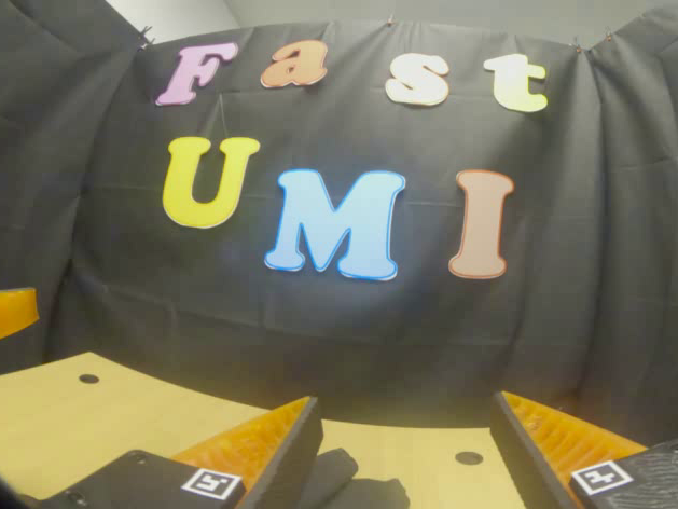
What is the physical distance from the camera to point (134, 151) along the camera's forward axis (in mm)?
1013

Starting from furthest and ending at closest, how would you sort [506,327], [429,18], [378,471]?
[429,18], [506,327], [378,471]

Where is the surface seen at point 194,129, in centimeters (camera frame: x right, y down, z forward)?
(-50.0, -45.2, 99.5)

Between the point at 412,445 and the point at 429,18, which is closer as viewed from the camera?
the point at 412,445

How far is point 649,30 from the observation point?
481 millimetres

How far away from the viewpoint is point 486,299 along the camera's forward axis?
31.09 inches

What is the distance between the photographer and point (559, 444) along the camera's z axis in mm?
81

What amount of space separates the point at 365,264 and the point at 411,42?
2.889 feet

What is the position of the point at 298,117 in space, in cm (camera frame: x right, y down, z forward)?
(-13.9, -46.5, 95.2)

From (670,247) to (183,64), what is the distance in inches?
69.29

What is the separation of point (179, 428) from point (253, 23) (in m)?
2.614

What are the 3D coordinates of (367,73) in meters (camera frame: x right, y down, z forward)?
(0.063, -0.643, 0.933)

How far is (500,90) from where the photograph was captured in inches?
34.03

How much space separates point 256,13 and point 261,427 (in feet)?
8.656

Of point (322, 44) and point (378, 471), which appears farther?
point (322, 44)

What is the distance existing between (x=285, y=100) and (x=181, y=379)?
99.3cm

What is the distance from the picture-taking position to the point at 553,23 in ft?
4.605

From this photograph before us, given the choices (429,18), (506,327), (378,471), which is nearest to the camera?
(378,471)

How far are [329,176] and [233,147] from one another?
333 mm

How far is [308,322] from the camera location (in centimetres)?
81.3

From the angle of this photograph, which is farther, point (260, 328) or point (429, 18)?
point (429, 18)

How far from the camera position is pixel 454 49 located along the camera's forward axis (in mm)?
923

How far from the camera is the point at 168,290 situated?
0.899 m
